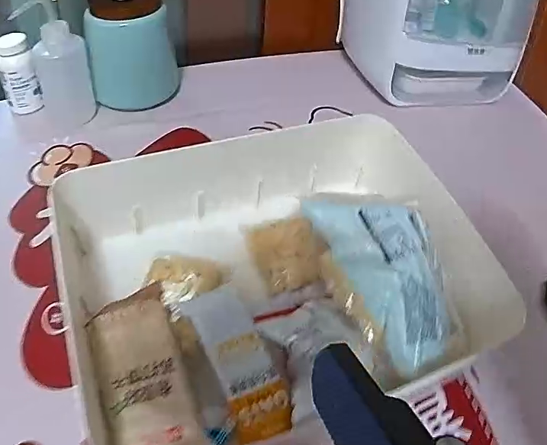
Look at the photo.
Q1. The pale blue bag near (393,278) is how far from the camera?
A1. around 0.319 metres

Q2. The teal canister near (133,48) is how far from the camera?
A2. around 0.486 metres

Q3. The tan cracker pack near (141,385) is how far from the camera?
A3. around 0.294 metres

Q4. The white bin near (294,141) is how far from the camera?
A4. around 0.426 metres

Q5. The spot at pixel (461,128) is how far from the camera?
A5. around 0.613 metres

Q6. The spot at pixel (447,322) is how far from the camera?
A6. around 0.326 metres

